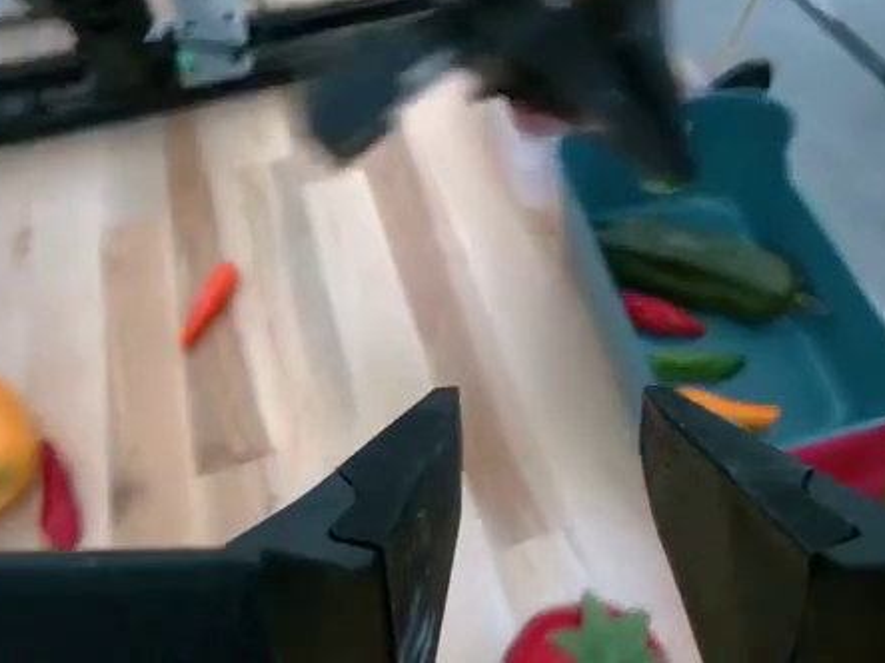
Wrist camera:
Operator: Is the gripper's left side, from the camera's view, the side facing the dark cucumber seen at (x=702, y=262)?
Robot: no
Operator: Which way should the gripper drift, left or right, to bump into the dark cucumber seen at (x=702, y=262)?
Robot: right
